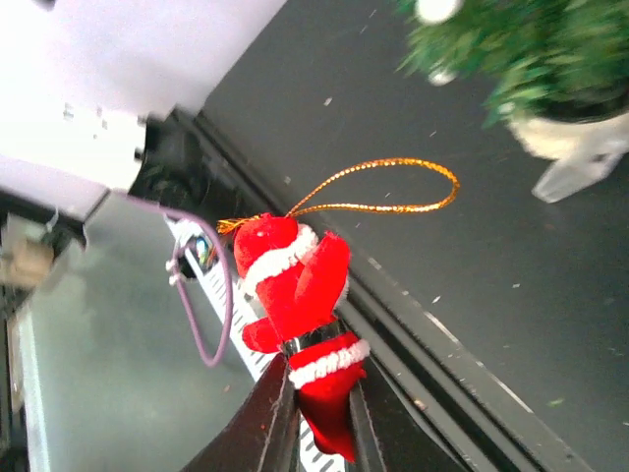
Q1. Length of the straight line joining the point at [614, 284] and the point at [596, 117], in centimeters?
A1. 11.7 centimeters

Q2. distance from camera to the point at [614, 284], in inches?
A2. 10.5 inches

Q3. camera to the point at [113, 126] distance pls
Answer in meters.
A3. 0.358 meters

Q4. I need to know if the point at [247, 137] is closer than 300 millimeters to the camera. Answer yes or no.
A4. no

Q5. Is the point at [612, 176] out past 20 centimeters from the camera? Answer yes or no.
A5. yes

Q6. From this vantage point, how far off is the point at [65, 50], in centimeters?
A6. 57.0 centimeters

